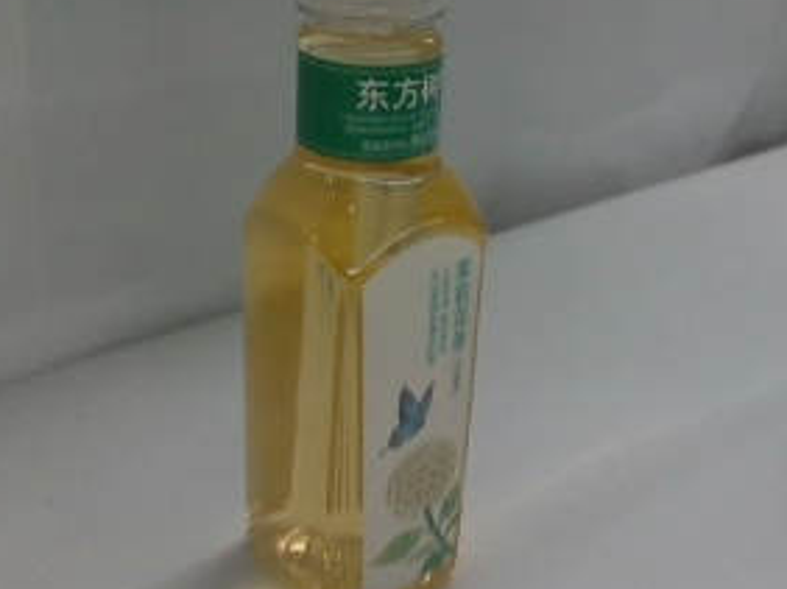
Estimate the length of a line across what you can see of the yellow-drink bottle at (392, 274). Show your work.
Physical span ≈ 6.3 cm
Edges: (244, 274), (481, 274)
Apparent span = 481 - 244 = 237 px
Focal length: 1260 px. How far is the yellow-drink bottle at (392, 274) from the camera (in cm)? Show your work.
Distance from the camera = focal length * physical span / apparent span = 1260 * 6.3 / 237 = 33.5 cm
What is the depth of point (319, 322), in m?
0.321
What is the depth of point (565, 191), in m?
0.684
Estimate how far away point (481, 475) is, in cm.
43.5
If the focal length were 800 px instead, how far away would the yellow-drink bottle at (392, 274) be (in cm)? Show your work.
Distance from the camera = focal length * physical span / apparent span = 800 * 6.3 / 237 = 21.3 cm
